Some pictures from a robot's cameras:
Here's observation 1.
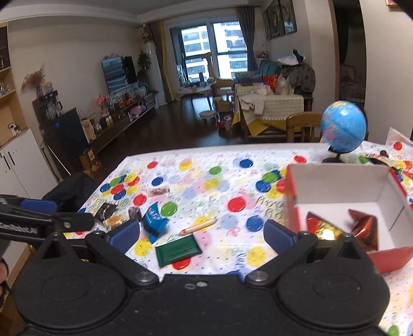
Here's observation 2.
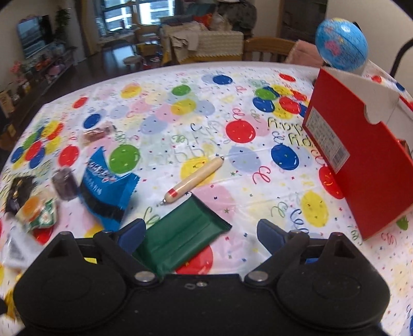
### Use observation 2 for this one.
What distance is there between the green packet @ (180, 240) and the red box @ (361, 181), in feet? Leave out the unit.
0.7

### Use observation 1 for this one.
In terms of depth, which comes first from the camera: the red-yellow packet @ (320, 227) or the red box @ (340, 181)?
red-yellow packet

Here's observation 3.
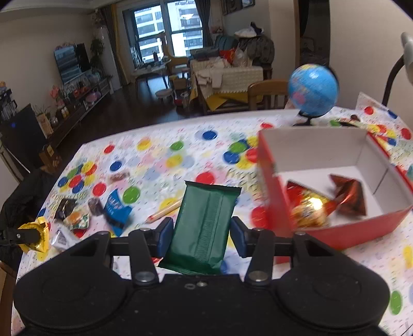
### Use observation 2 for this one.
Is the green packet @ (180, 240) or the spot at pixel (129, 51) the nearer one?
green packet @ (180, 240)

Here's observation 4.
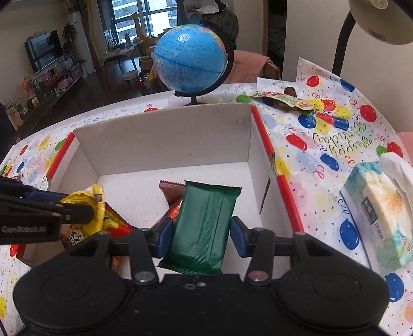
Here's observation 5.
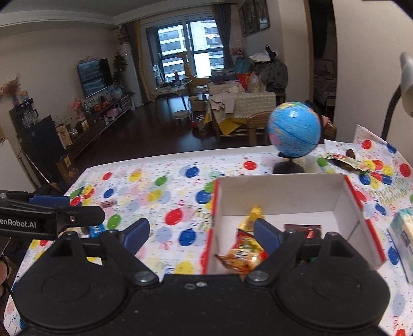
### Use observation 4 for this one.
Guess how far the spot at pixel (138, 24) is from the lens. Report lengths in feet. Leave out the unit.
10.3

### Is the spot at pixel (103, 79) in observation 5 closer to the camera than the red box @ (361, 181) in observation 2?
No.

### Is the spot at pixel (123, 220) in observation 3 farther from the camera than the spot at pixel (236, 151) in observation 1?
No.

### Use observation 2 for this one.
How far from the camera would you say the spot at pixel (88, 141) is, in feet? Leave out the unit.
0.9

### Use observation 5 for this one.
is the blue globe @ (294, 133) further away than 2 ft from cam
No.

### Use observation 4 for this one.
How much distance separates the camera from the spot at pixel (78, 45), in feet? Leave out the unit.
9.4

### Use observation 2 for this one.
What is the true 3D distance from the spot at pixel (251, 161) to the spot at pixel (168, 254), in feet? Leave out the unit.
0.5

